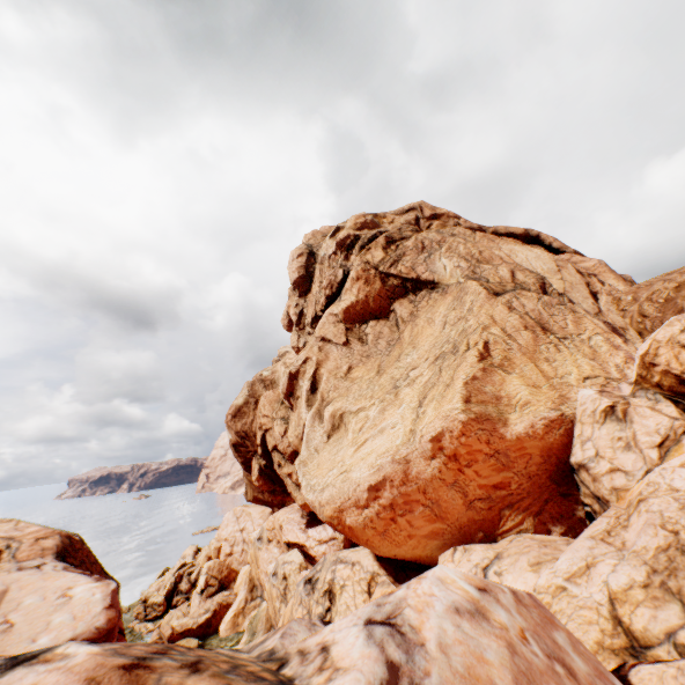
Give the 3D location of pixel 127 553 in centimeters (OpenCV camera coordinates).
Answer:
(-4460, 4393, 7594)

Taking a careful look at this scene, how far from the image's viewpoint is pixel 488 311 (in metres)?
19.0

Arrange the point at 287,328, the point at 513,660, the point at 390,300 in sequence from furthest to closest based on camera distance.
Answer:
the point at 287,328 > the point at 390,300 > the point at 513,660

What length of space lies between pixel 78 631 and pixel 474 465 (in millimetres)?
18253

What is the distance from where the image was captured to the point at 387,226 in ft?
94.4

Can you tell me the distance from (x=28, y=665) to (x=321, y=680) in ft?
8.70

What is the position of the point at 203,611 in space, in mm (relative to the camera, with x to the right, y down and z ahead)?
(-14546, 28089, 38163)

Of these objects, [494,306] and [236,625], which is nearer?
[494,306]

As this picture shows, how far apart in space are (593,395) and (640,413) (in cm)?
200

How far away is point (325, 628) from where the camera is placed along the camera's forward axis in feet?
15.7

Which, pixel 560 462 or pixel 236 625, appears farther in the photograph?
pixel 236 625

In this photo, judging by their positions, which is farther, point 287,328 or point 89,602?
point 287,328

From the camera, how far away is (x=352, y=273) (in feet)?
78.7

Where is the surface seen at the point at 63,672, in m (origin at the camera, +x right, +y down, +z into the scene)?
(-2.28, 2.70, 2.97)

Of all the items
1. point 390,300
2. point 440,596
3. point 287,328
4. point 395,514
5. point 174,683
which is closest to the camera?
point 174,683

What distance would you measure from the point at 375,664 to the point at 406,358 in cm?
1643

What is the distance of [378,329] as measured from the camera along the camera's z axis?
900 inches

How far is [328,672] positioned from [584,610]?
25.0 feet

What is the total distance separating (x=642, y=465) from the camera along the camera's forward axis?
1205 cm

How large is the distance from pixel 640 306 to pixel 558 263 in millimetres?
5525

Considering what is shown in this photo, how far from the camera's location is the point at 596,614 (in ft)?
26.7

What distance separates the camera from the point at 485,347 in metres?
17.2

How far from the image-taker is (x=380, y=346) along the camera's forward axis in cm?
2200
